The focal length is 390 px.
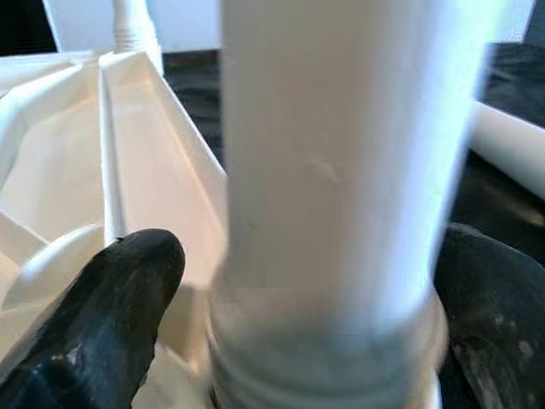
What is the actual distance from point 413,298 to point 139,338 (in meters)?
0.050

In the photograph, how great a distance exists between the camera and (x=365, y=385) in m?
0.069

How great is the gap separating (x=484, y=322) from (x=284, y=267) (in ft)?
0.118

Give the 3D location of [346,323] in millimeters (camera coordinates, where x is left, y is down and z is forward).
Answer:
(-12, 20, 65)

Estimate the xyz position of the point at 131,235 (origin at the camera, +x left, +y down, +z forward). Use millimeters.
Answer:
(33, 7, 90)

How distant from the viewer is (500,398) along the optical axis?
6.6 centimetres

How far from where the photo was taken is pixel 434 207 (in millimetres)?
65

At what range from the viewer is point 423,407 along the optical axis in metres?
0.081

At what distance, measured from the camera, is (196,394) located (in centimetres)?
8.7

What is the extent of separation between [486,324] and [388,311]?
0.058ft

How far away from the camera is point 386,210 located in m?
0.058

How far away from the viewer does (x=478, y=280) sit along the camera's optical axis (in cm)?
7.0

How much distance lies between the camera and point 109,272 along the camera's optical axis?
6.9 centimetres

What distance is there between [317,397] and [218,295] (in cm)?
2.8

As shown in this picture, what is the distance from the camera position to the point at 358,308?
64mm

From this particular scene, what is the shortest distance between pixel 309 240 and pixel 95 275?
3.9 centimetres

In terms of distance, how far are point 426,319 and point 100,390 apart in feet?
0.189

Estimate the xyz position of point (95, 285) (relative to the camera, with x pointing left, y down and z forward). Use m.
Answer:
(0.030, 0.014, 0.066)
